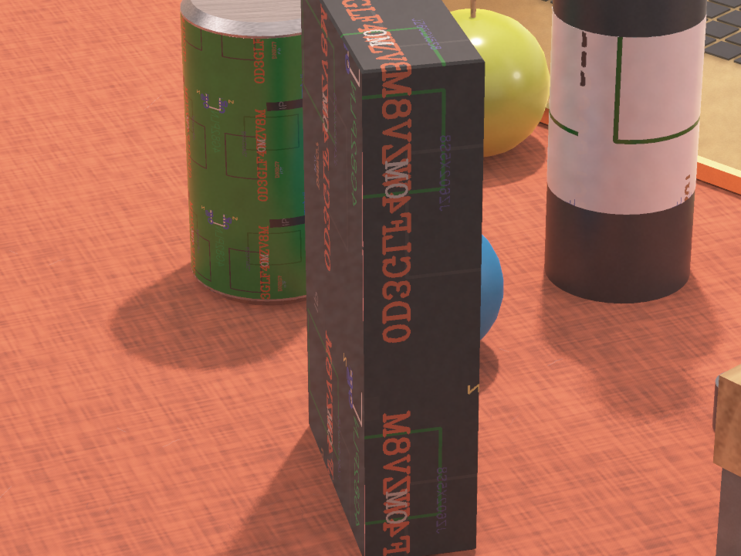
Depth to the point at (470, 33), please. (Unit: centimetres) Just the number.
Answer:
107.7
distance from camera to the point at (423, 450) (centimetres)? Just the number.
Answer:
80.9
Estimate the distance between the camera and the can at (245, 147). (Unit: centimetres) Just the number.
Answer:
95.1
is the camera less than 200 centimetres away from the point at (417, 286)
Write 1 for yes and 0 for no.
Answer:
1
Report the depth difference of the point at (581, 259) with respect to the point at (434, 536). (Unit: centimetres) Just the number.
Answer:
15.8
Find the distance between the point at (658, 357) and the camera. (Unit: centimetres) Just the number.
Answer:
94.8
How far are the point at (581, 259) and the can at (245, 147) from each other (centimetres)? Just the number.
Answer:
14.3
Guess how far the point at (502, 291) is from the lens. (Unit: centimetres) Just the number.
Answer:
93.4
